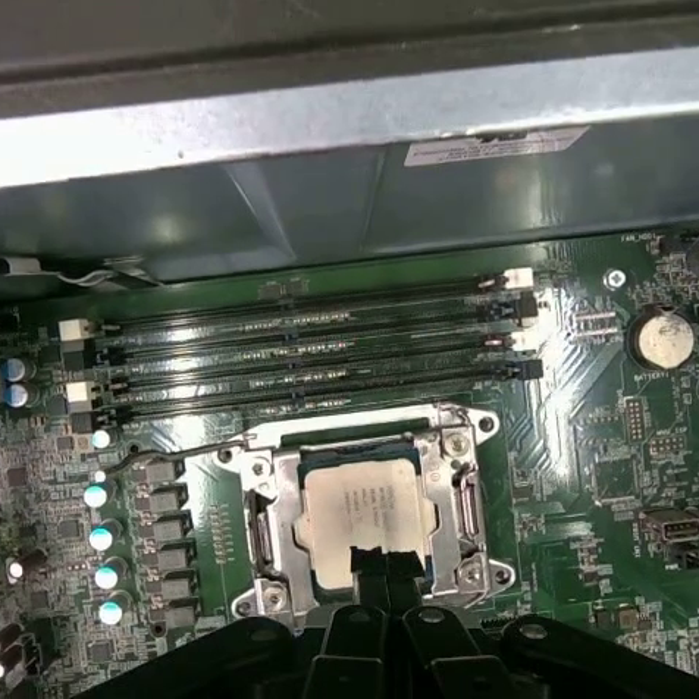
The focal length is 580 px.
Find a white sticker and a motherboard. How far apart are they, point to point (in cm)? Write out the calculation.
White sticker: pixel (425, 156), depth ≈ 10.2 cm
Motherboard: pixel (166, 460), depth ≈ 20.7 cm
Gap in the image plane ≈ 10.7 cm
Depth gap = 20.7 - 10.2 = 10.5 cm
Distance = sqrt(gap in the image plane^2 + depth gap^2) = sqrt(10.7^2 + 10.5^2) = 15.0 cm
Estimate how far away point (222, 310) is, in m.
0.209
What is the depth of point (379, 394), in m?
0.210
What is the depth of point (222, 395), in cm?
21.0
